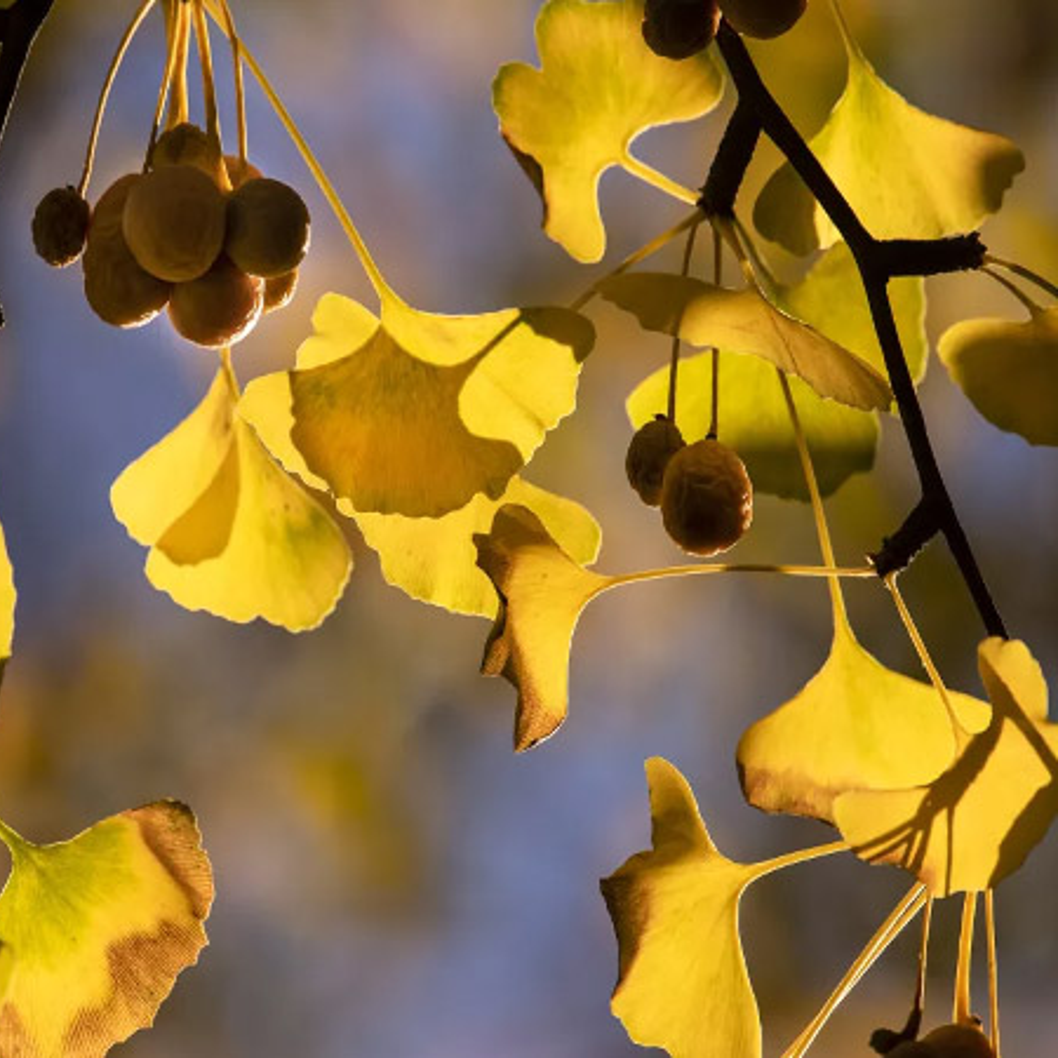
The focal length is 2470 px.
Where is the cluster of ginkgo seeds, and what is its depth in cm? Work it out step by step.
Position in the image: (182, 240)
Endpoints: (34, 233), (306, 245)
Size in pixels = √((306 − 34)² + (245 − 233)²) = 272 px
Real size ≈ 5.9 cm
Depth = focal length × real size / size in pixels = 2470 × 5.9 / 272 = 53.6 cm
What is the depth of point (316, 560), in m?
0.594
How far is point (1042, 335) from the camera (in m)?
0.538
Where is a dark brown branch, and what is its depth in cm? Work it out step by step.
Position in the image: (880, 304)
Endpoints: (730, 27), (1002, 633)
Size in pixels = √((1002 − 730)² + (633 − 27)²) = 664 px
Real size ≈ 12.7 cm
Depth = focal length × real size / size in pixels = 2470 × 12.7 / 664 = 47.2 cm
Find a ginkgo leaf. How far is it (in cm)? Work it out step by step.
Position in the image: (419, 403)
Endpoints: (255, 426), (574, 375)
Size in pixels = √((574 − 255)² + (426 − 375)²) = 323 px
Real size ≈ 6.9 cm
Depth = focal length × real size / size in pixels = 2470 × 6.9 / 323 = 52.8 cm
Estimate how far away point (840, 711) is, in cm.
53.5
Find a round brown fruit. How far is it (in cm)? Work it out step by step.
Position in the image: (118, 266)
Endpoints: (104, 193), (130, 325)
Size in pixels = √((130 − 104)² + (325 − 193)²) = 135 px
Real size ≈ 2.9 cm
Depth = focal length × real size / size in pixels = 2470 × 2.9 / 135 = 53.1 cm
